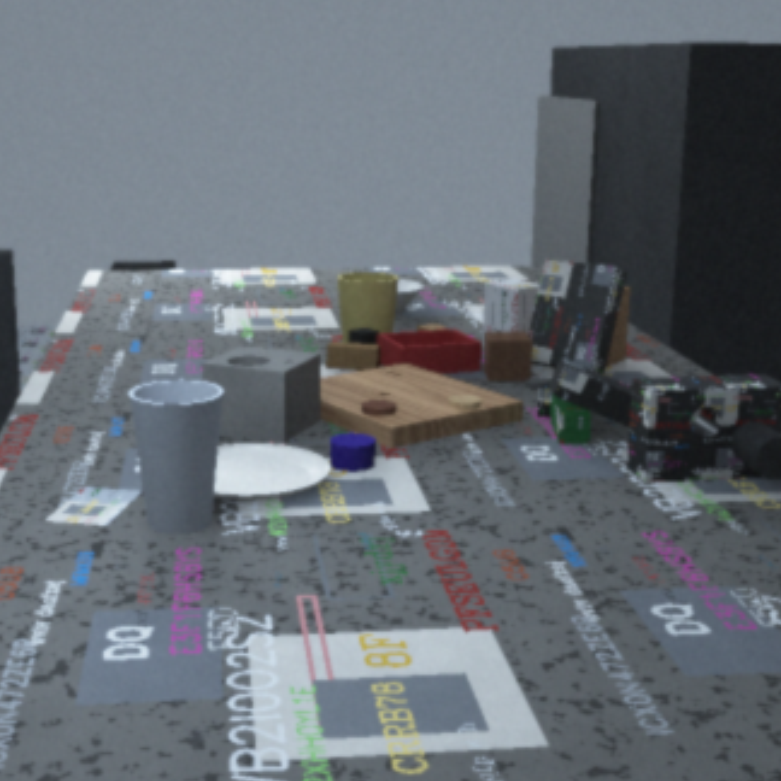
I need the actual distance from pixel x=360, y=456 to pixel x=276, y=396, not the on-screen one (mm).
128mm
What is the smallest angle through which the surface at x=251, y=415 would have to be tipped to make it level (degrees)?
90 deg
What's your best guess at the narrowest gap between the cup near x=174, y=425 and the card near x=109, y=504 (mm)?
30mm
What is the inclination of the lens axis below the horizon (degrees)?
15 deg
